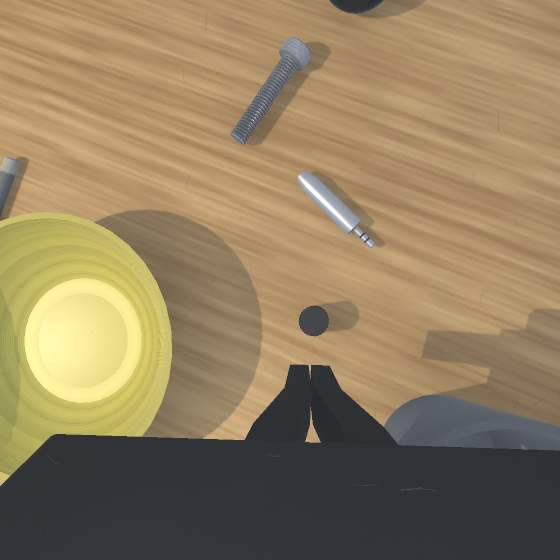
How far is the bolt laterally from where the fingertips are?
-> Left by 17mm
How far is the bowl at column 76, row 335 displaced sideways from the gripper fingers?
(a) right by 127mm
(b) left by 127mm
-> (b) left by 127mm
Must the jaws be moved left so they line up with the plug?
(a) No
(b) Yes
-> (a) No
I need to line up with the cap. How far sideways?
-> Right by 4mm
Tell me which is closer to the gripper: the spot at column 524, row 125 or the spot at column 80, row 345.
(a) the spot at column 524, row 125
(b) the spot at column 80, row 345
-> (b) the spot at column 80, row 345
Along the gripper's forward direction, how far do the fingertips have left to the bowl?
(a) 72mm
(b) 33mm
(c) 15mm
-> (a) 72mm
